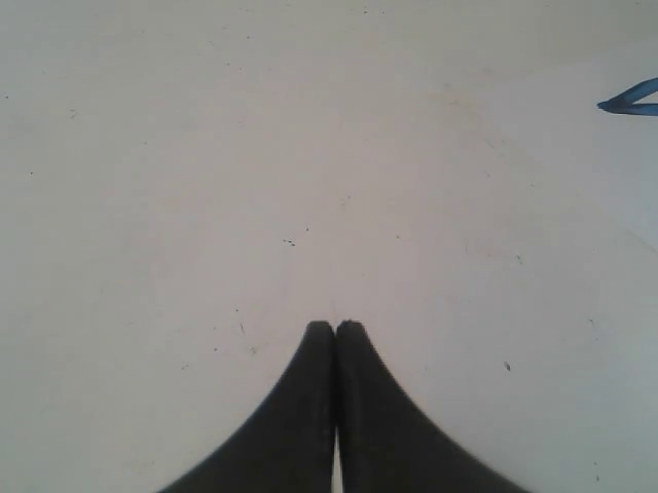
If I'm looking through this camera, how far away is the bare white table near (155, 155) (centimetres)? 38.6 cm.
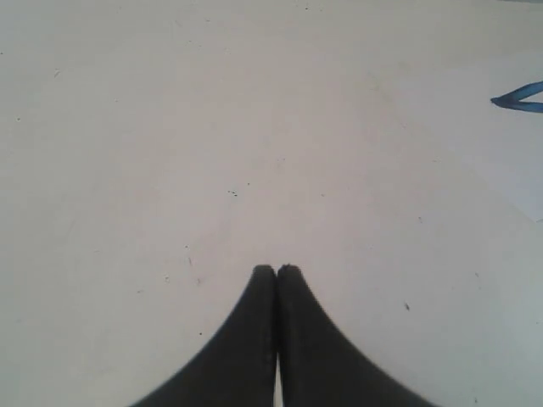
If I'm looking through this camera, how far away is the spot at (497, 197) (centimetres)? 32.6 cm.
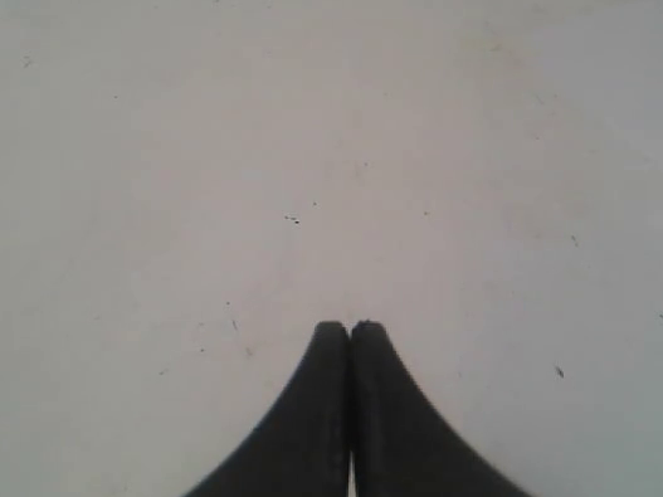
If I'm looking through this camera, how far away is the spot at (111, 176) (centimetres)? 33.9 cm.
